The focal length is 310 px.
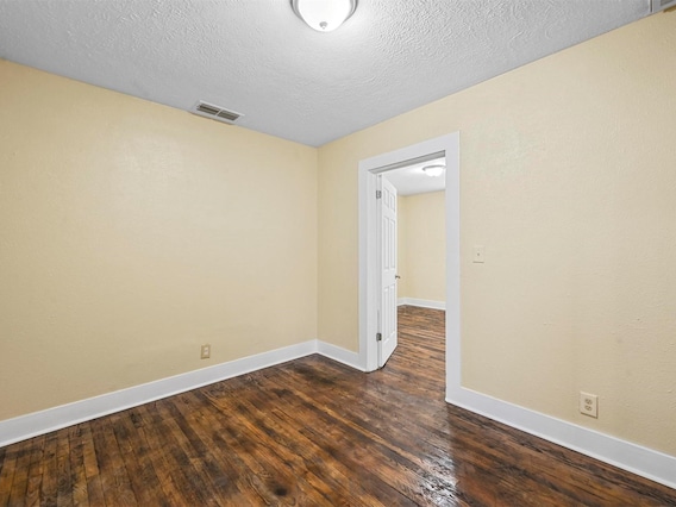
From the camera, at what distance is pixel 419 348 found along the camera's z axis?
3.80 meters

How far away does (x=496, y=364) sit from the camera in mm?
2188

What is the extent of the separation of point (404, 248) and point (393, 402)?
482cm

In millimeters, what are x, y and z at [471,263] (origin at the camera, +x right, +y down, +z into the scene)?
(1002, 75, 2315)

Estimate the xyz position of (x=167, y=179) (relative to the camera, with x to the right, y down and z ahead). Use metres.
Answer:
(-1.42, -0.62, 2.53)

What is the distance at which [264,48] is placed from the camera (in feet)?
5.93

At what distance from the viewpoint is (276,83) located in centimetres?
220

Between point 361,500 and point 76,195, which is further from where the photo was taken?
point 76,195

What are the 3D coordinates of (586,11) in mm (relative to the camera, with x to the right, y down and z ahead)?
(1261, -1233, 1581)

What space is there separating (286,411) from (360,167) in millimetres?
2289

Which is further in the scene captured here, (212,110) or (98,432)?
(212,110)

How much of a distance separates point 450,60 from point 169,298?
273cm

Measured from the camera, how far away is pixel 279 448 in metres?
1.86

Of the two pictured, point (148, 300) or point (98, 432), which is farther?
point (148, 300)

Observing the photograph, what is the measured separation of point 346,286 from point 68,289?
2.30 metres

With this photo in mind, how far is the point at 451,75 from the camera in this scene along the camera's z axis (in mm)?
2127

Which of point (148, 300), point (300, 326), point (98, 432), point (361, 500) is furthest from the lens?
point (300, 326)

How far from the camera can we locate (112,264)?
2276 mm

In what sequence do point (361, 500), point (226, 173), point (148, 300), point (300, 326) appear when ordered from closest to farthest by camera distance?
point (361, 500)
point (148, 300)
point (226, 173)
point (300, 326)

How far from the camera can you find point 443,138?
244cm

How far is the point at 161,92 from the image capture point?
2.29 metres

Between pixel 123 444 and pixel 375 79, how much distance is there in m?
2.90

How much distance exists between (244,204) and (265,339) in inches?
55.4
